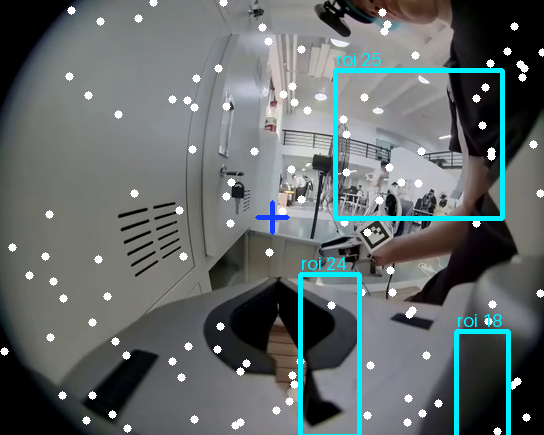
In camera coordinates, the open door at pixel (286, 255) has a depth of 432 millimetres.
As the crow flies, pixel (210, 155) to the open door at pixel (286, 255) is 373 millimetres.
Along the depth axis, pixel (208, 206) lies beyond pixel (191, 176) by 35 millimetres.
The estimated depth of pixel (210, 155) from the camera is 167 millimetres.
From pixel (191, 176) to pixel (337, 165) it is 1127 millimetres.
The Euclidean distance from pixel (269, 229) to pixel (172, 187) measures 472 millimetres.
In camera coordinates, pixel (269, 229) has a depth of 575 millimetres.
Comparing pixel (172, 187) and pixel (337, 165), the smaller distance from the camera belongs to pixel (172, 187).
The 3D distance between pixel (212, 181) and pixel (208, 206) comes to 39 millimetres.
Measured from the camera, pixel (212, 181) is 178 millimetres away.
